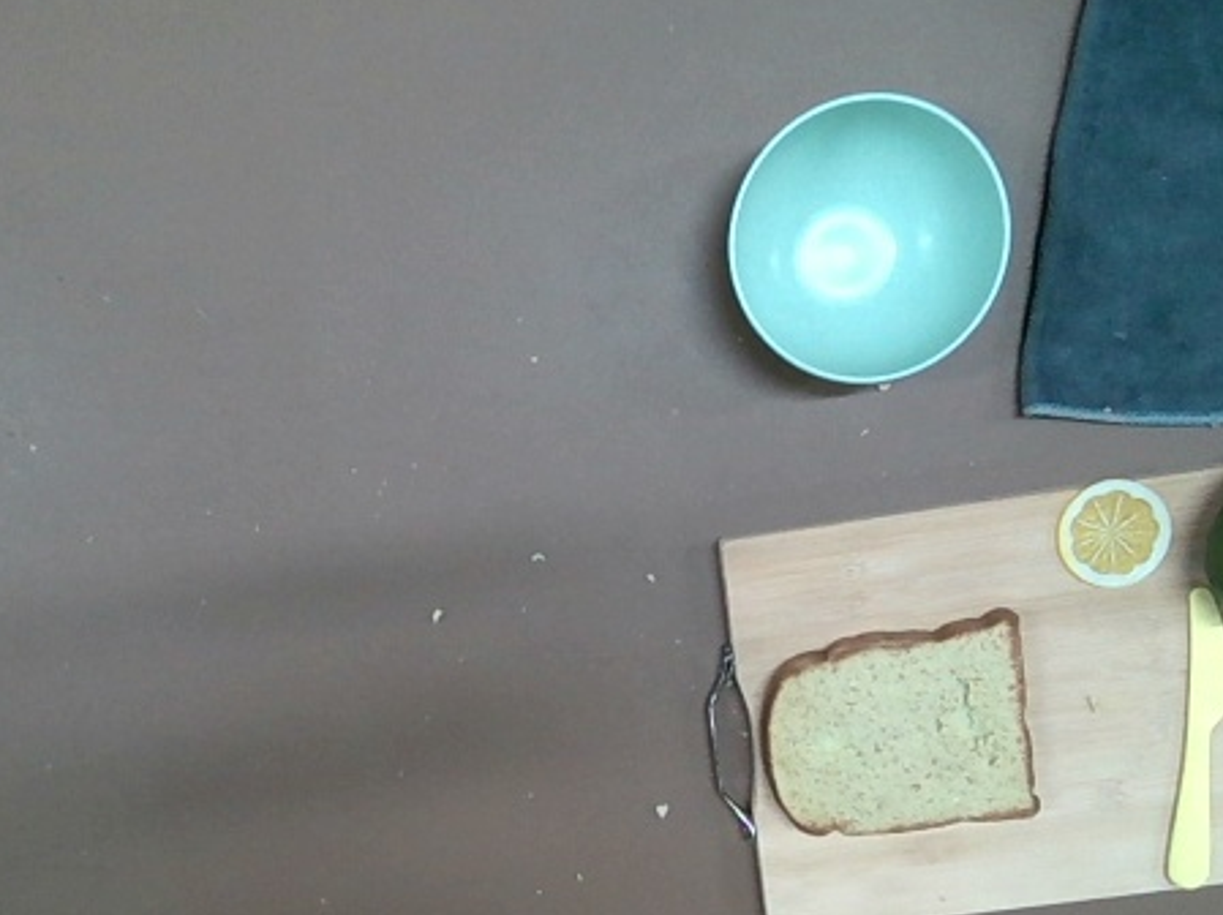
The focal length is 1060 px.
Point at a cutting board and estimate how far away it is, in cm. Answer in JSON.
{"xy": [1107, 649], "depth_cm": 56.7}
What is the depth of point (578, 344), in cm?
56.4
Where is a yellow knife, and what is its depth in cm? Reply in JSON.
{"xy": [1208, 641], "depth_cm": 56.3}
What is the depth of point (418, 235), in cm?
55.8
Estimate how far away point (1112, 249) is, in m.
0.54
